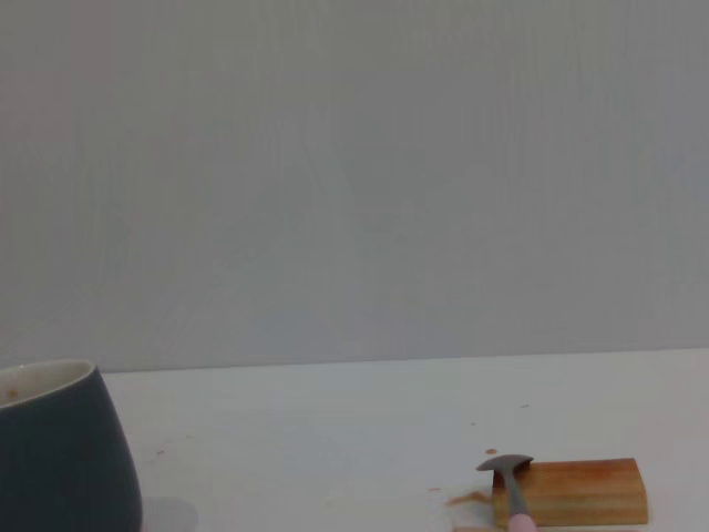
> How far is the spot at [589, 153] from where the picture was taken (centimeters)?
Estimated at 48.4 cm.
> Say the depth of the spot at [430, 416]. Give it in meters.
Estimated at 0.430 m.
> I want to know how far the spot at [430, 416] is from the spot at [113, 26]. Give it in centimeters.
39.6 cm or so.
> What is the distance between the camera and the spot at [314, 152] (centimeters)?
That's 53.0 cm.
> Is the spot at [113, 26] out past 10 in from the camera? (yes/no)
Yes.
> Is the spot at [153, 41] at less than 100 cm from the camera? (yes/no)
Yes.
